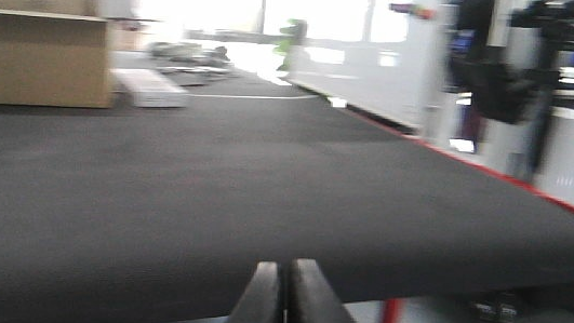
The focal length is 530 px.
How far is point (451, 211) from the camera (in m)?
0.791
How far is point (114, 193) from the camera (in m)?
0.816
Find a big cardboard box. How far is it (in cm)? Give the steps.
Location: (13, 57)
Opposite edges: (29, 103), (32, 14)
Apparent size = √((32 − 29)² + (103 − 14)²) = 89 px
Real size ≈ 23.5 cm
Depth = focal length × real size / apparent size = 530 × 23.5 / 89 = 139.9 cm
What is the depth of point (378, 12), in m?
1.704
